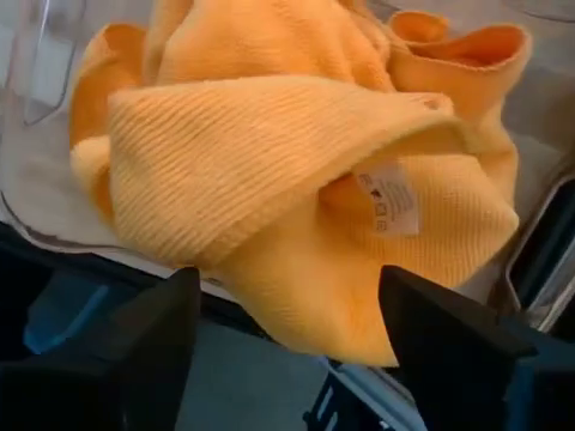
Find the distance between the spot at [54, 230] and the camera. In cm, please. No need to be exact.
Its depth is about 28 cm.

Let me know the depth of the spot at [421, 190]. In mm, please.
Its depth is about 167 mm.

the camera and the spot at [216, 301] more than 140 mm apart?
yes

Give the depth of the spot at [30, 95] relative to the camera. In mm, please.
Roughly 251 mm from the viewpoint.

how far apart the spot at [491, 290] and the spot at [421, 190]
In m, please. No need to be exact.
About 0.17 m, straight-line.

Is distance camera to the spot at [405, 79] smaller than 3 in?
no

